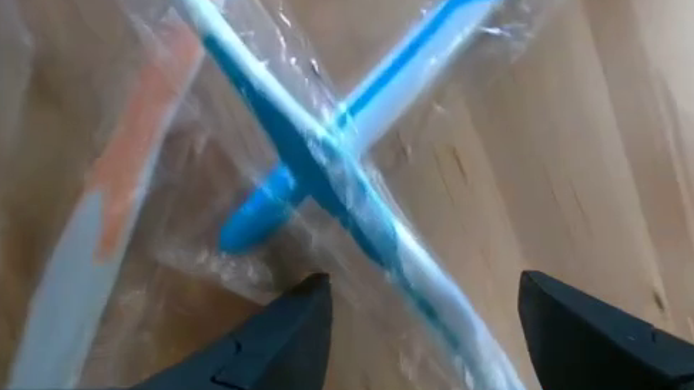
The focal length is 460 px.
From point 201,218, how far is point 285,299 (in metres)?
0.03

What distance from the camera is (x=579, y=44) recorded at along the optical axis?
4.74 inches

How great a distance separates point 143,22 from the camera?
0.10m

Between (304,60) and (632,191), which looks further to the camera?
(632,191)

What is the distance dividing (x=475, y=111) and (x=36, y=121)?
96 millimetres

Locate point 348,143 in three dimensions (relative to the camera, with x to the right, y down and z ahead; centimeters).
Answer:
(0.1, -1.1, 10.0)

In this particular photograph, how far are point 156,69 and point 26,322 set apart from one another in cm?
5.6

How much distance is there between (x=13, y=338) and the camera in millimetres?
96

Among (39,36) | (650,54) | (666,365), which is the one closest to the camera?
(666,365)

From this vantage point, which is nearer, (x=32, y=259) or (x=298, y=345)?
(x=298, y=345)

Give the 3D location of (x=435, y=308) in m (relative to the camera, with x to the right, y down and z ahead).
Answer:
(0.022, 0.028, 0.112)

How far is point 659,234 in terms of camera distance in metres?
0.13

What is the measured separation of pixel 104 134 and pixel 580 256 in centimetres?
12.3

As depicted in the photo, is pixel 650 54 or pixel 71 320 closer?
pixel 71 320

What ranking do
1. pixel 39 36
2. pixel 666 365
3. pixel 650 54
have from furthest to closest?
pixel 650 54, pixel 39 36, pixel 666 365

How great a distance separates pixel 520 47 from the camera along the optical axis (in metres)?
0.12

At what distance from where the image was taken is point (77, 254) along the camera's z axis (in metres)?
0.10

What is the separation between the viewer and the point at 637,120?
12.7cm

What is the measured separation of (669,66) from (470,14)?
0.237ft

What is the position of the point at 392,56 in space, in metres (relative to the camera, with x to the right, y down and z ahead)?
(0.011, -0.032, 0.105)

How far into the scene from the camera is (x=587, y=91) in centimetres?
12.2

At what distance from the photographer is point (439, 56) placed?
0.10 metres
